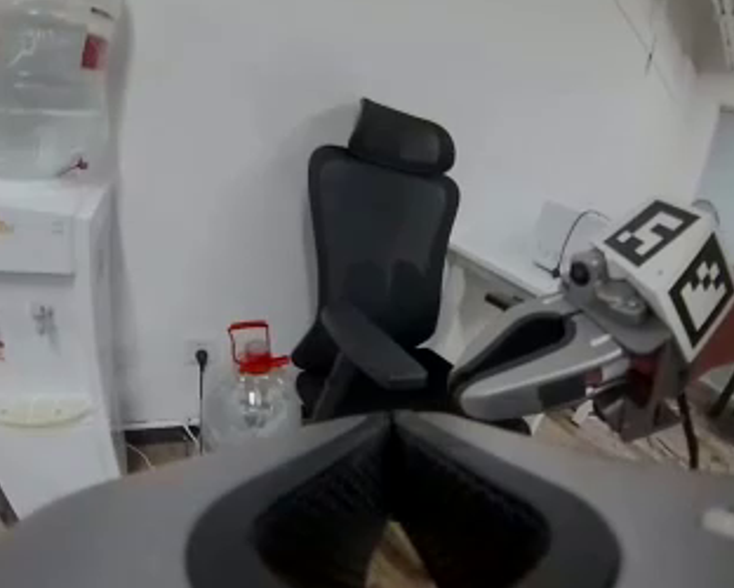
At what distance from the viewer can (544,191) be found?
4.473 ft

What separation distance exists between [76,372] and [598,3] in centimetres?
220.8

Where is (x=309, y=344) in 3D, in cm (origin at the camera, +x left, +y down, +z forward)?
(14.3, 12.7, 88.3)

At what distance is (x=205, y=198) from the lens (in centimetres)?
79.9

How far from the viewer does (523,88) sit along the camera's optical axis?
3.591 ft

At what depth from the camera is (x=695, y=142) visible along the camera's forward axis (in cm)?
227.0

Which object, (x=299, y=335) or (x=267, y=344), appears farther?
(x=299, y=335)

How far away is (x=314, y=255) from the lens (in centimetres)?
100.8

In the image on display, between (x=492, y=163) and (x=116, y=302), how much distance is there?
4.076ft

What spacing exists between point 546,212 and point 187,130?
1.168 metres

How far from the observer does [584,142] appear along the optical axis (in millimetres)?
1388

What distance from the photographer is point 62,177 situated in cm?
49.7

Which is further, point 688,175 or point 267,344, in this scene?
point 688,175

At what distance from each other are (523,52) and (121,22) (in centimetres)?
124.0

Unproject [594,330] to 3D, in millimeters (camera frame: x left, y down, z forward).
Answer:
(-142, 26, 203)

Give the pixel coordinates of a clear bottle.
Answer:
(48,24)

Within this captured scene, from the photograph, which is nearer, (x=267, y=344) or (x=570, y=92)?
(x=267, y=344)

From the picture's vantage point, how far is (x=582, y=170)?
1453mm

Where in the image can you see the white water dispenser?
[34, 332]
